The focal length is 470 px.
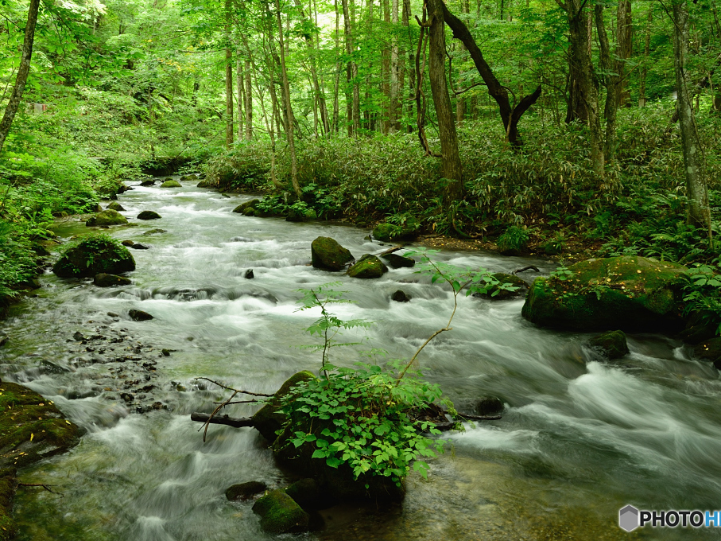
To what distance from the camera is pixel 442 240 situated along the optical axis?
11.5m

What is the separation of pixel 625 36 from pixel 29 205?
54.4 feet

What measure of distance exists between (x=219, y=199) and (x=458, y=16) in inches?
410

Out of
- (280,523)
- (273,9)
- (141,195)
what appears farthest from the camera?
(141,195)

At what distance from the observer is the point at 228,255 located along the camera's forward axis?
10.7 m

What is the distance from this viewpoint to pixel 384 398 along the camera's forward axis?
3512 millimetres

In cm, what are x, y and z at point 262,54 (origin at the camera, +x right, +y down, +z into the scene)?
(-365, -804, 1746)

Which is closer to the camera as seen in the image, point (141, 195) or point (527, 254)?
point (527, 254)

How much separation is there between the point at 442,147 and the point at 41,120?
11812 mm

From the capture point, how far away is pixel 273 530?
3159 millimetres

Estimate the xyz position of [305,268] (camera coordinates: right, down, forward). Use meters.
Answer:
(-1.15, -0.04, 9.87)

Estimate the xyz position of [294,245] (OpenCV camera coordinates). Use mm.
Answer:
(-1627, -616, 11556)

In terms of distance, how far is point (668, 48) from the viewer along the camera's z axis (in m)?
17.7

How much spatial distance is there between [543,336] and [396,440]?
167 inches

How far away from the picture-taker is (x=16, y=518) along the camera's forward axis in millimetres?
3088

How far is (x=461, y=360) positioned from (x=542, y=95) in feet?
36.4

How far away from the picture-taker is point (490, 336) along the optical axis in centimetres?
693

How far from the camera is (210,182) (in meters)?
21.0

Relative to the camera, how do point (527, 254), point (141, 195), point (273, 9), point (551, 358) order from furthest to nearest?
point (141, 195), point (273, 9), point (527, 254), point (551, 358)

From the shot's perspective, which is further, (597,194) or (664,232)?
(597,194)

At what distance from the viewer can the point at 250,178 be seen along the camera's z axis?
19757 millimetres

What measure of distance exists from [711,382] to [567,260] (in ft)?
14.2

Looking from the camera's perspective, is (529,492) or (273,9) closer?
(529,492)
